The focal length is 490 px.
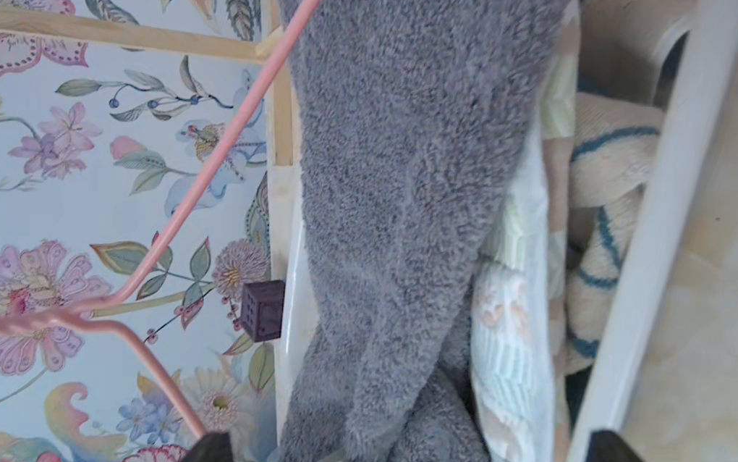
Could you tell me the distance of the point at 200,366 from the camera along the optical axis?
75.3cm

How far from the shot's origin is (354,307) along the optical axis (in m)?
0.272

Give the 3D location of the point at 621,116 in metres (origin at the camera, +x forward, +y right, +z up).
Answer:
(0.180, 0.099, 0.042)

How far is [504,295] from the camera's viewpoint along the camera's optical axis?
207 mm

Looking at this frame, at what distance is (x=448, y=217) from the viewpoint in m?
0.183

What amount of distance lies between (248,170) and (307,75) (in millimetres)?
583

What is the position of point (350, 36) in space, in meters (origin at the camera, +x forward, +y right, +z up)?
(0.197, -0.007, 0.075)

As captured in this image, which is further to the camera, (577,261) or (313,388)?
(313,388)

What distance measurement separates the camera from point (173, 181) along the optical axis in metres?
0.731

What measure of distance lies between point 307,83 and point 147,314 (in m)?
0.586

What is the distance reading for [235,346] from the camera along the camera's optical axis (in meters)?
0.779

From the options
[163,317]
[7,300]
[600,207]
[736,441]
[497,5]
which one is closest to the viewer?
[497,5]

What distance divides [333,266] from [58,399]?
56.9 centimetres

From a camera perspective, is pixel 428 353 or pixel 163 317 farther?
pixel 163 317

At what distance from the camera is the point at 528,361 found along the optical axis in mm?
202

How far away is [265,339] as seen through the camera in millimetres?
651

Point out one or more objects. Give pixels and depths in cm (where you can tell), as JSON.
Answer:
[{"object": "pink wire hanger", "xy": [215, 165]}, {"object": "blue-and-white towel", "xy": [609, 196], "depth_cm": 18.2}]

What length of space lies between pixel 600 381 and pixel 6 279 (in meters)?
0.700
